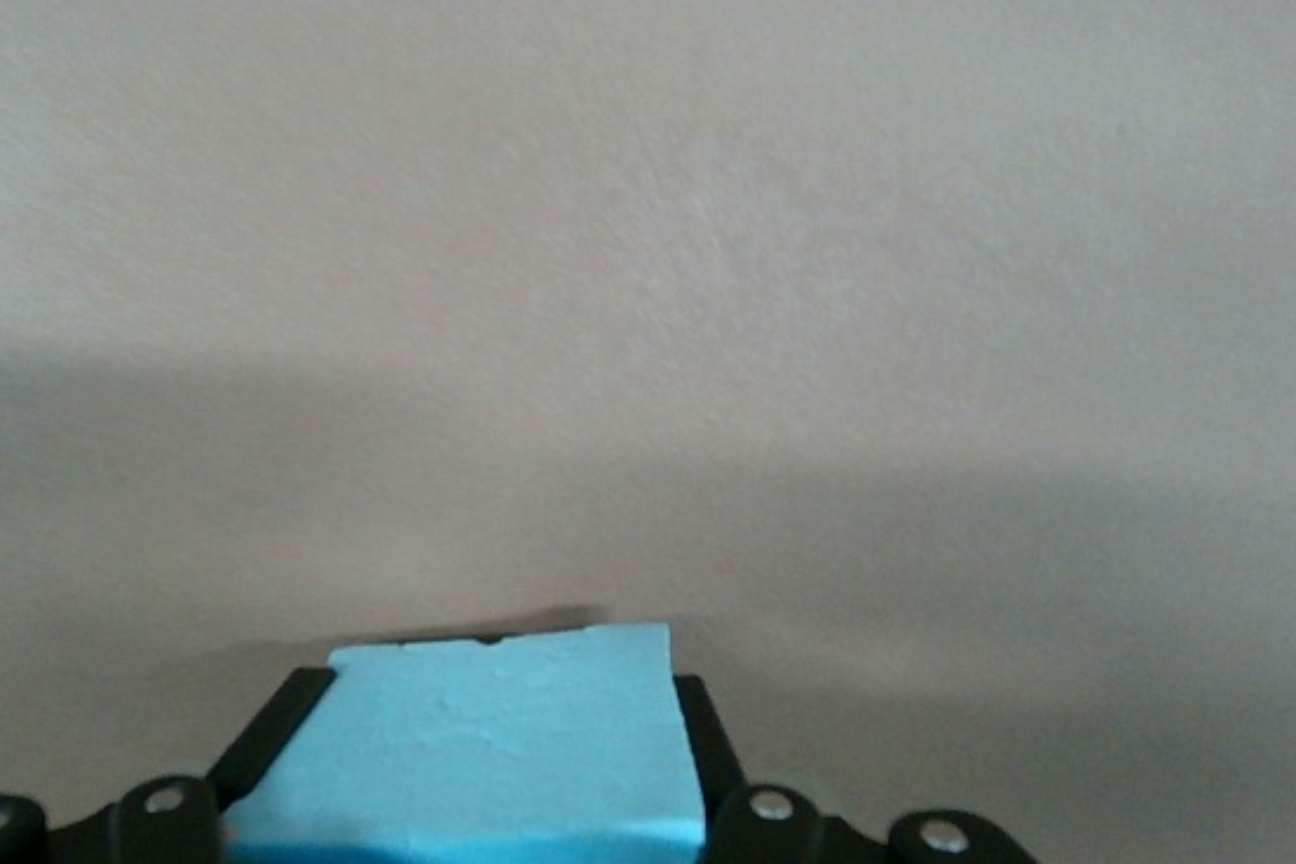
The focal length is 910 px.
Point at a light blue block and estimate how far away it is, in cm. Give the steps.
Location: (469, 797)
Opposite edges: (258, 787), (697, 787)
Size in the image = 697 - 258 = 439 px
Real size ≈ 5.5 cm
Distance from the camera = focal length · real size / size in the image = 910 · 5.5 / 439 = 11.4 cm
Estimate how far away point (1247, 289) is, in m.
0.188
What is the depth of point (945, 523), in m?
0.183
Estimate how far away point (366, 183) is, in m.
0.163
